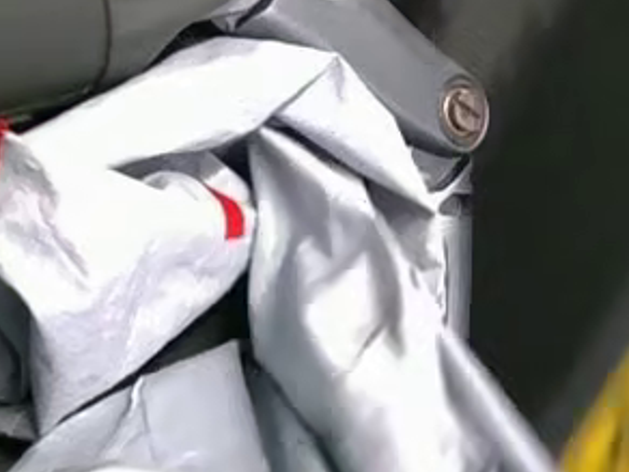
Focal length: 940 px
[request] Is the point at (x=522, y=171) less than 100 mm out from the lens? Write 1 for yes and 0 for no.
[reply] 0
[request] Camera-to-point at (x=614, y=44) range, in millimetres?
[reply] 211 mm.
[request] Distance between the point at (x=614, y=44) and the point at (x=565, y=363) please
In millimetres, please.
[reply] 76 mm.
